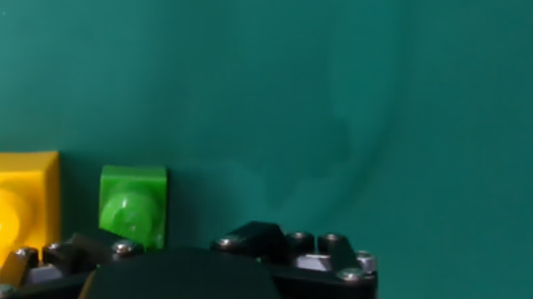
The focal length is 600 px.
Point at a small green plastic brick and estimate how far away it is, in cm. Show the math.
Location: (132, 197)
Endpoints: (101, 206), (166, 208)
Span in the image = √((166 − 101)² + (208 − 206)²) = 65 px
True span ≈ 2.9 cm
Distance = focal length × true span / span in the image = 600 × 2.9 / 65 = 26.8 cm
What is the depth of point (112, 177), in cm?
28.2
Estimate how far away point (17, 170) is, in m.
0.261
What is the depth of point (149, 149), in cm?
29.7
